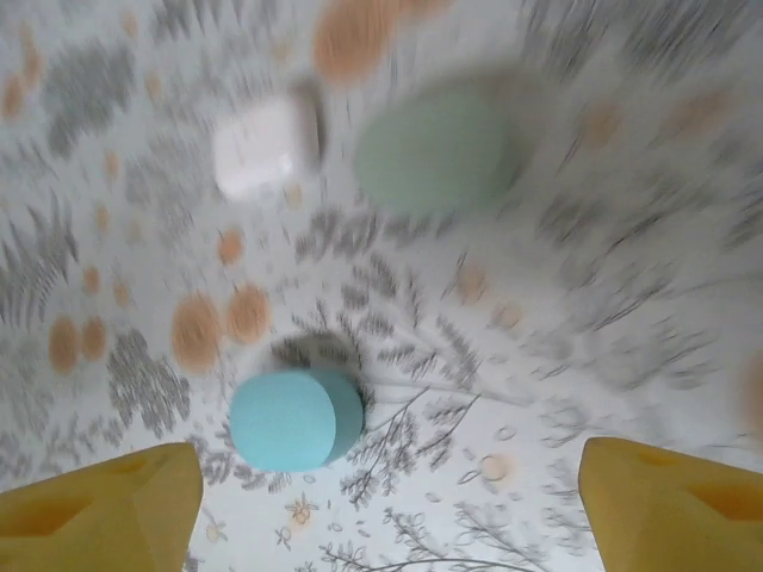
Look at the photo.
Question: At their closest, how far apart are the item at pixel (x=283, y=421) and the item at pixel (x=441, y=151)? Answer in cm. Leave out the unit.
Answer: 7

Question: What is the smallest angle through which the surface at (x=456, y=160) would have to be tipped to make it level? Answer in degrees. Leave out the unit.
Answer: 5

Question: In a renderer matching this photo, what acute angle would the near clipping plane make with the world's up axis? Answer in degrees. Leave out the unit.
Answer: 58

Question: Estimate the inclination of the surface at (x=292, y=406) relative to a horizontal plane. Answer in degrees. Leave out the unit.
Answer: 1

